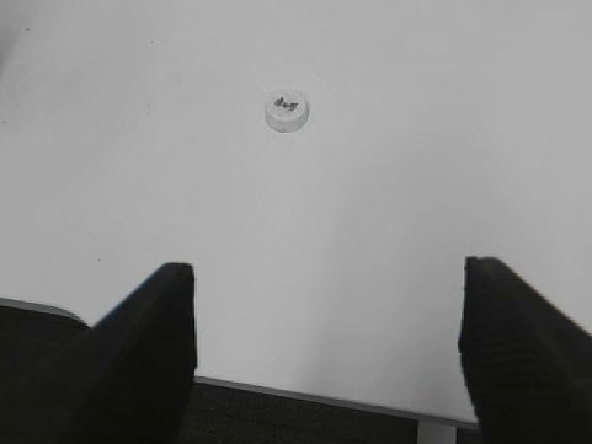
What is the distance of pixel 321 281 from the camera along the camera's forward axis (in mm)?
373

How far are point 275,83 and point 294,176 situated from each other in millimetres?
83

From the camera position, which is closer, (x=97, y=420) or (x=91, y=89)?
(x=97, y=420)

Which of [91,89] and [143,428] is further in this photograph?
[91,89]

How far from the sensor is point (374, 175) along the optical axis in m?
0.41

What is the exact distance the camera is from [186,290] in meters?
0.11

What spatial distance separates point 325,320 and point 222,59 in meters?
0.22

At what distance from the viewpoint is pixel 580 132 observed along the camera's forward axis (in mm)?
418

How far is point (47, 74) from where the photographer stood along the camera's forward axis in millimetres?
453

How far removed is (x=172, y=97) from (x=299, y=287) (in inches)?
6.82

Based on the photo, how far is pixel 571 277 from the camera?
0.37m

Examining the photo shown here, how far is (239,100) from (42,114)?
0.448 feet

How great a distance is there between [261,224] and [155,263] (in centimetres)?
6.9

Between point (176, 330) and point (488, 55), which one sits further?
point (488, 55)

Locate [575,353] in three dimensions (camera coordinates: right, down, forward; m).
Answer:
(0.039, 0.018, 0.083)

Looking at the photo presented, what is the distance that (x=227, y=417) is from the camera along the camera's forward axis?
109.9cm

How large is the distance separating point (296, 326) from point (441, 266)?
9.7cm

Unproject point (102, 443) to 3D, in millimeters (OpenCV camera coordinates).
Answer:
(-24, 27, 79)

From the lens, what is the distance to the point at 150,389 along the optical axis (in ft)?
0.32

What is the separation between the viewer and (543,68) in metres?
0.45

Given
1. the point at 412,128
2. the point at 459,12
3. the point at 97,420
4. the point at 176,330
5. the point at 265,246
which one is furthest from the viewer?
the point at 459,12

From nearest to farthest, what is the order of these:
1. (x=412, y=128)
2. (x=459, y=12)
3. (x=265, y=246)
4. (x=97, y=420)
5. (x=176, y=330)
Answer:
(x=97, y=420) < (x=176, y=330) < (x=265, y=246) < (x=412, y=128) < (x=459, y=12)

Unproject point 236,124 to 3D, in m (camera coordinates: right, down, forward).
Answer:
(-0.042, -0.069, 0.428)
